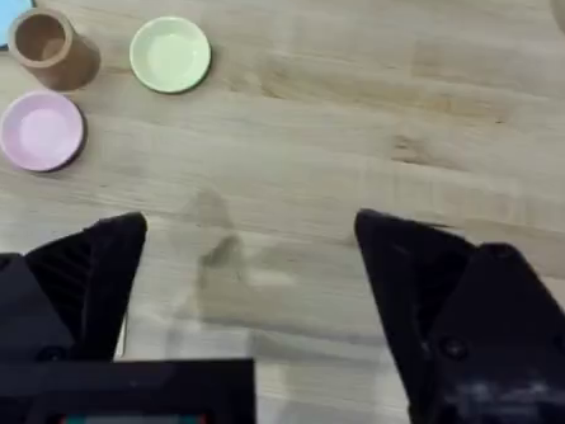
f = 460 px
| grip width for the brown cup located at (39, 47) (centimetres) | 5 |
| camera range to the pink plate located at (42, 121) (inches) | 18 |
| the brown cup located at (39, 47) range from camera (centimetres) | 44 |
